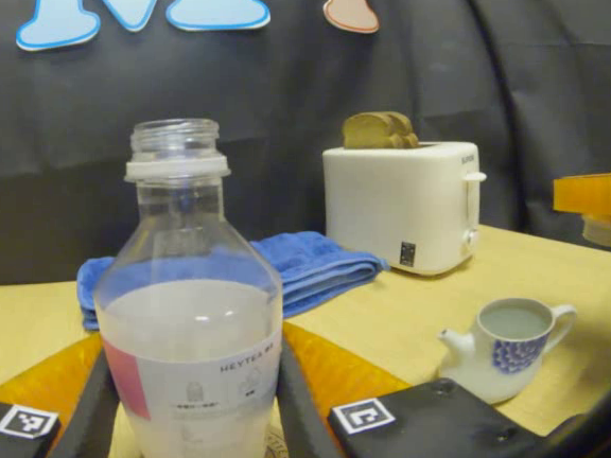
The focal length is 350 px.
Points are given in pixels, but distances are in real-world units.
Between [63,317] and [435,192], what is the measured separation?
1.454 feet

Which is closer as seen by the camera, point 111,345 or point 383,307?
point 111,345

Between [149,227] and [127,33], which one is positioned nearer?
[149,227]

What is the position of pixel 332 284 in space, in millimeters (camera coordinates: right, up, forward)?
(32, -69, 371)

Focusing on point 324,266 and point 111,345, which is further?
point 324,266

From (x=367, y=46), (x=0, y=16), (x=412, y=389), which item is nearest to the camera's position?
(x=412, y=389)

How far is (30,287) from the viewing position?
0.354m

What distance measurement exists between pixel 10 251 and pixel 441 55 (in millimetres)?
896

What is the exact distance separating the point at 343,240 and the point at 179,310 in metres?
0.397

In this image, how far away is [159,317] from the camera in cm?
8.6

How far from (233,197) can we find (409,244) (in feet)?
0.815

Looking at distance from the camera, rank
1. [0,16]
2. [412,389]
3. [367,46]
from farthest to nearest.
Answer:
[367,46] > [0,16] > [412,389]

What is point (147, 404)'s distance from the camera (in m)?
0.094

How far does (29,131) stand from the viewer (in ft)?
1.002

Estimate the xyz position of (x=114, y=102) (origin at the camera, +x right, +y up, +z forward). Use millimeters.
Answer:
(-236, 183, 351)

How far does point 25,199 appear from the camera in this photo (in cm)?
32.6

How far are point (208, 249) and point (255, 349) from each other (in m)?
0.039

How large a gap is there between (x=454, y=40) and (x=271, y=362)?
0.828 metres

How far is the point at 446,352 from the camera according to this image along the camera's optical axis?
24.9cm

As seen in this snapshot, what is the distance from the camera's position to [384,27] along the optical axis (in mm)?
540

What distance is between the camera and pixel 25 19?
253 millimetres

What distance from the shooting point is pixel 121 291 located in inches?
3.47

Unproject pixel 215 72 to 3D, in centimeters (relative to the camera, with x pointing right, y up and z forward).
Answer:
(-11.1, 24.2, 40.5)
